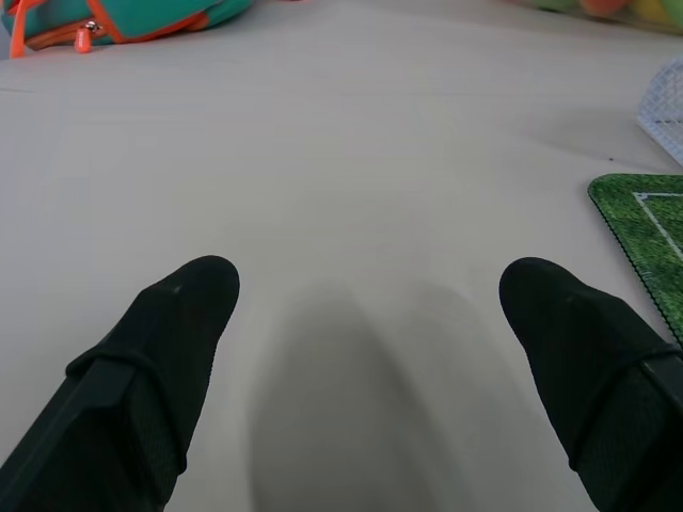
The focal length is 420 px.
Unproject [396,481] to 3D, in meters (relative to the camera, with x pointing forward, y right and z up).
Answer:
(0.091, 0.012, -0.049)

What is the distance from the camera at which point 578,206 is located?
166 mm

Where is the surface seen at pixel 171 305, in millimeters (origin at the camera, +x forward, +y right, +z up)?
(73, -30, -8)

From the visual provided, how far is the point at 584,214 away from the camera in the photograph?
0.528 ft

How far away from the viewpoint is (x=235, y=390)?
10.9 cm

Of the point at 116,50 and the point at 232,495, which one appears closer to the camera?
the point at 232,495

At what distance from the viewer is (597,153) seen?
0.655ft

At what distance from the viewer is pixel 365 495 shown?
0.09 metres

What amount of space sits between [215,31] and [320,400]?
16.22 inches

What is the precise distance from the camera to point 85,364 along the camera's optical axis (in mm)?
62

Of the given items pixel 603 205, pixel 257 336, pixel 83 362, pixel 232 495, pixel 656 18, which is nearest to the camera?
pixel 83 362

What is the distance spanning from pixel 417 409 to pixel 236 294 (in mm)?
54

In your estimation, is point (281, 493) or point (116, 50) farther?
point (116, 50)

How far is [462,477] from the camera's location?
0.292 feet

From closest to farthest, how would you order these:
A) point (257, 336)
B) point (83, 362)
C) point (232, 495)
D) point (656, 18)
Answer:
point (83, 362), point (232, 495), point (257, 336), point (656, 18)

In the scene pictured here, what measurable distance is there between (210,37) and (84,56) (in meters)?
0.11

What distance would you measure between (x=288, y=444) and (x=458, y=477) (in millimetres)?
38

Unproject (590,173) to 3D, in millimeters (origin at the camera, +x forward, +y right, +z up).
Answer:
(186, 111, 38)

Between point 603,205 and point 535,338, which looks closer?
point 535,338

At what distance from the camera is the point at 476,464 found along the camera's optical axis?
0.09 m

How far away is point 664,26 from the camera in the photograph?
1.155 ft

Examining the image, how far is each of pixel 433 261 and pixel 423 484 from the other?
0.238 ft
